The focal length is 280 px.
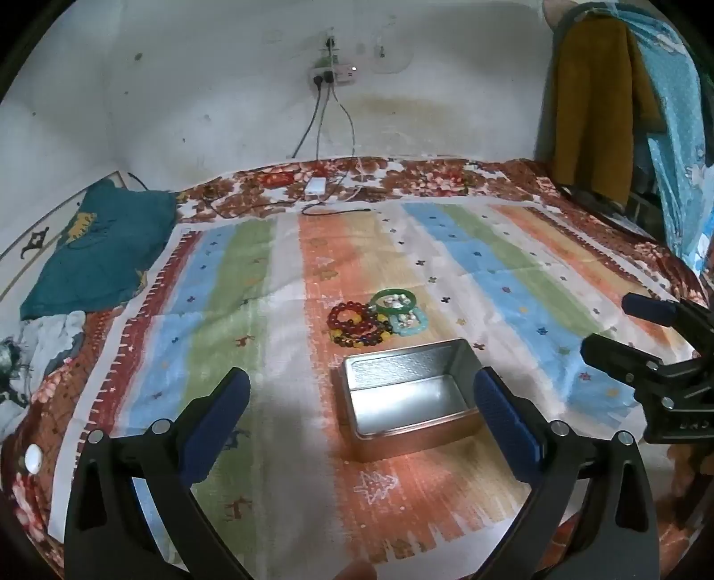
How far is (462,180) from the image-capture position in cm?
98.4

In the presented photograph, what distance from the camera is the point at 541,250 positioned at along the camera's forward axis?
2.017ft

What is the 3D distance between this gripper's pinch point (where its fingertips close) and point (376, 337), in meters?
0.26

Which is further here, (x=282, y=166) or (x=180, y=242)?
(x=282, y=166)

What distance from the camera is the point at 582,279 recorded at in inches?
20.04

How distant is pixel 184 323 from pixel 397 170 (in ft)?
2.98

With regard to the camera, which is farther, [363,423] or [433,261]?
[433,261]

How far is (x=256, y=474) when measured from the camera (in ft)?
0.72

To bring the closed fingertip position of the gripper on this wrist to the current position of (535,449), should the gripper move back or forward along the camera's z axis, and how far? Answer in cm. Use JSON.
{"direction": "back", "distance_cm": 7.4}

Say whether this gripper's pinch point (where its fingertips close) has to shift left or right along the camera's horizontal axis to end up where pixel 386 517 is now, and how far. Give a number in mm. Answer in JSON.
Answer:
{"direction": "right", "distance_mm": 22}

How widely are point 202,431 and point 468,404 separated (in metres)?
0.29

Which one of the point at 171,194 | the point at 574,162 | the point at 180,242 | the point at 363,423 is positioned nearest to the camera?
the point at 363,423

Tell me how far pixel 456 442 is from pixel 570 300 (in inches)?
16.04

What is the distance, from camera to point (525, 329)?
1.272 feet

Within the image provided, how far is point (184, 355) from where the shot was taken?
344 mm

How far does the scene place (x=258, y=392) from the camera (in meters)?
0.30

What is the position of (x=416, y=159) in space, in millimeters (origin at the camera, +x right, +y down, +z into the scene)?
(235, -586, 1067)

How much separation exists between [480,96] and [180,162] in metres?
1.36

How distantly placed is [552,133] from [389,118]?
99.5cm

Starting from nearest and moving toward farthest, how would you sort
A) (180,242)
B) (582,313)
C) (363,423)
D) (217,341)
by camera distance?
(363,423) → (217,341) → (582,313) → (180,242)

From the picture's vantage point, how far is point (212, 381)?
31.3 centimetres

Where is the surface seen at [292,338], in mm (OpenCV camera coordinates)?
(-101, 63, 385)

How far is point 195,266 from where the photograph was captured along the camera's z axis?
54.9cm

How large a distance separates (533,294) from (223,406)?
21.47 inches

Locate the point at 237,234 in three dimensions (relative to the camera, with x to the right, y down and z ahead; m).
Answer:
(-0.334, -0.163, 0.671)

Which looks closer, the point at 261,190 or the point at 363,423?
the point at 363,423

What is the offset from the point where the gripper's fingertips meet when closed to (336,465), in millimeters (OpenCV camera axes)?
(-25, 137, 106)
